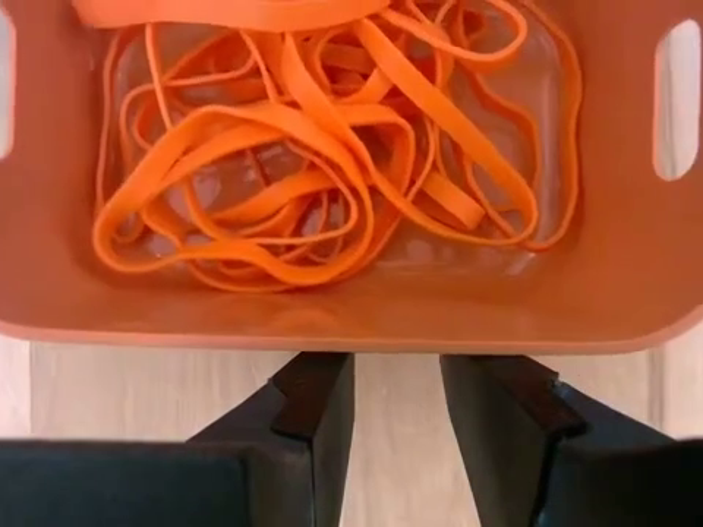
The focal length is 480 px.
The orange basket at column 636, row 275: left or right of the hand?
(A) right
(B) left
(A)
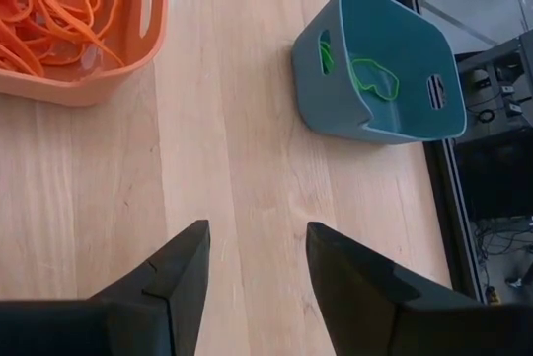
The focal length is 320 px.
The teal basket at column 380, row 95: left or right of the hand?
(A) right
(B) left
(A)
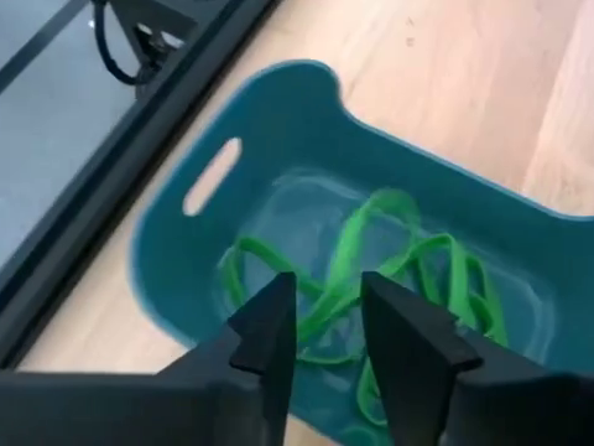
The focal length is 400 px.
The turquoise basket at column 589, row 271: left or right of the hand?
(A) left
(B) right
(B)
